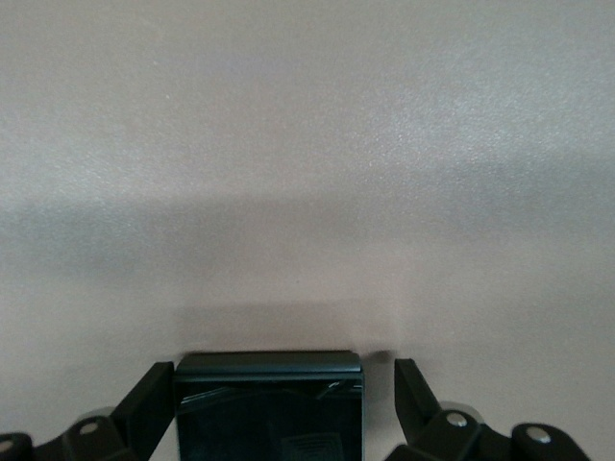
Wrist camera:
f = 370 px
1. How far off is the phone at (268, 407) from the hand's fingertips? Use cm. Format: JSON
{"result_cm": 2.7}
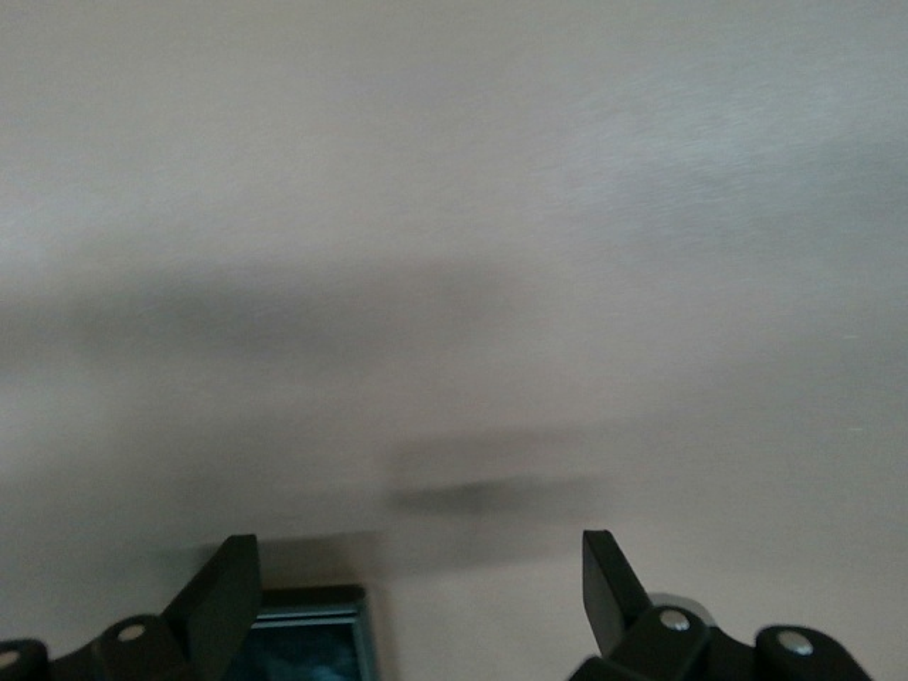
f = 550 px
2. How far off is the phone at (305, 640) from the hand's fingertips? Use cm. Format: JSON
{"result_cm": 7.2}
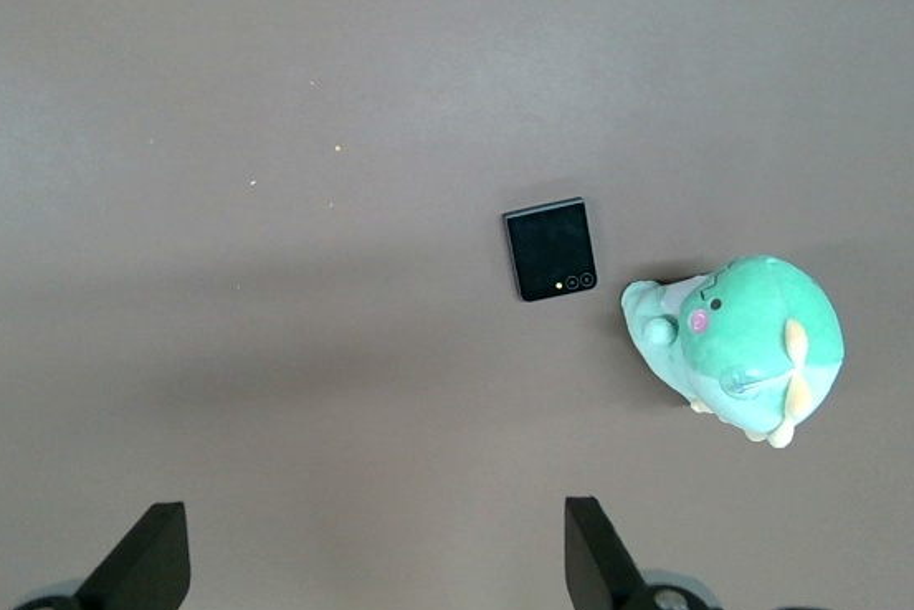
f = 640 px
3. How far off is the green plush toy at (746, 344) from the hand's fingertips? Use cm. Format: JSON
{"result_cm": 34.9}
